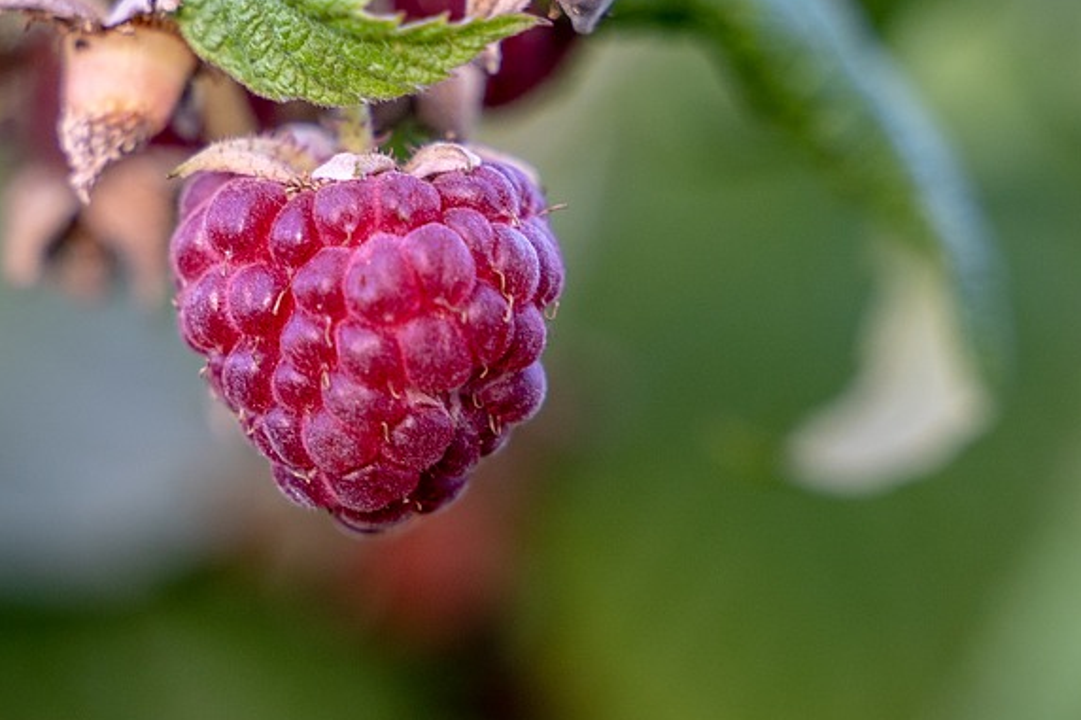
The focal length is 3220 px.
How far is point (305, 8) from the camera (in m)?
0.15
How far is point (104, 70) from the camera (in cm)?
15.5
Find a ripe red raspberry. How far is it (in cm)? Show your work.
Location: (373, 320)
Opposite edges: (180, 276), (543, 369)
Size in pixels = √((543 - 180)² + (369 - 276)²) = 375 px
True size ≈ 1.7 cm
Depth = focal length × true size / size in pixels = 3220 × 1.7 / 375 = 14.6 cm
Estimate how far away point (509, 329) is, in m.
0.15
